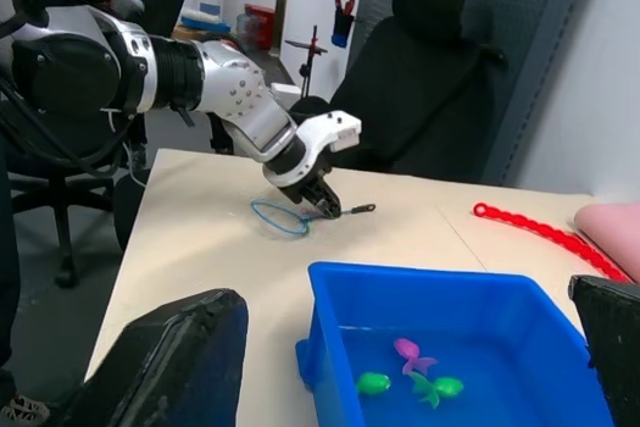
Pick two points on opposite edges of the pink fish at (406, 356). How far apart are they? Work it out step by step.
True size: about 3.0 cm
Edge pixels: (395, 348), (426, 372)
Size in the image = sqrt((426 - 395)^2 + (372 - 348)^2) = 39 px
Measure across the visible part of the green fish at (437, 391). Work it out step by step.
True size: about 3.2 cm
Edge pixels: (414, 388), (457, 395)
Size in the image = sqrt((457 - 414)^2 + (395 - 388)^2) = 44 px
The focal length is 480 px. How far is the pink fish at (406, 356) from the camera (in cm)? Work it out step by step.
Depth = focal length * true size / size in the image = 480 * 3.0 / 39 = 36.9 cm
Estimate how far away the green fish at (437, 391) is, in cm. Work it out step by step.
Depth = focal length * true size / size in the image = 480 * 3.2 / 44 = 34.9 cm
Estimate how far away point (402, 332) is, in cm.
38.8
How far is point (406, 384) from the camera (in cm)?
35.9
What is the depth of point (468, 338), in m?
0.404
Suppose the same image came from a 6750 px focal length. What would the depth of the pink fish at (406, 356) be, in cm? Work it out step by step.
Depth = focal length * true size / size in the image = 6750 * 3.0 / 39 = 519.2 cm
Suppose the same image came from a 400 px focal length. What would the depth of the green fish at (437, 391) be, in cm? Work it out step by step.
Depth = focal length * true size / size in the image = 400 * 3.2 / 44 = 29.1 cm
